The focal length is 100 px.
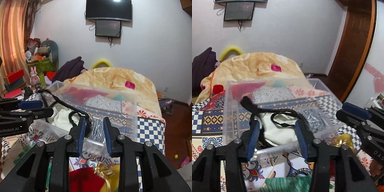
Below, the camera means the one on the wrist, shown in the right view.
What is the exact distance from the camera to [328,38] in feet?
5.558

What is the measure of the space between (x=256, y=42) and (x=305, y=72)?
120.7cm

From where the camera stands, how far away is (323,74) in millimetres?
2358

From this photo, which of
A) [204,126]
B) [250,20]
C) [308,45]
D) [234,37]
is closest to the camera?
[204,126]

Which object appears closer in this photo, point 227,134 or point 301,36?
point 227,134

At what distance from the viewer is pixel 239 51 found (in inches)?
46.74

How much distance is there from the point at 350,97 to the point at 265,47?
1505 millimetres

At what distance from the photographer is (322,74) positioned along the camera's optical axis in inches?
92.39

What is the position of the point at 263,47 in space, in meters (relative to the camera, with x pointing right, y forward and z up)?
(-0.358, 1.344, 0.757)

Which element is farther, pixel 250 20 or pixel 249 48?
pixel 249 48

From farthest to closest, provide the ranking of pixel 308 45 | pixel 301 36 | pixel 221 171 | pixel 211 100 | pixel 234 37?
pixel 308 45, pixel 301 36, pixel 234 37, pixel 211 100, pixel 221 171

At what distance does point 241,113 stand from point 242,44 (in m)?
1.345

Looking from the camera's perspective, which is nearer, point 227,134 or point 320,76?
point 227,134

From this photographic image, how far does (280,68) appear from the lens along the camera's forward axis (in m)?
0.740

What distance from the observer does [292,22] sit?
1233mm

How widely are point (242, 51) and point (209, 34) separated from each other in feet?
2.027

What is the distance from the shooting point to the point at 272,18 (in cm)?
108.0

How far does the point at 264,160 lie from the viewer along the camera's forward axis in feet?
0.499

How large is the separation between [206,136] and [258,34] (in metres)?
1.447

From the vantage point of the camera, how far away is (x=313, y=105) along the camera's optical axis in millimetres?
306

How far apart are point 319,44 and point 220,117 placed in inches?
80.97

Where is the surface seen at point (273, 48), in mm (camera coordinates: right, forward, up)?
(-216, 1426, 763)

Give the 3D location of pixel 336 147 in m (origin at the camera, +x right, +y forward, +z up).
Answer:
(0.045, 0.072, -0.046)
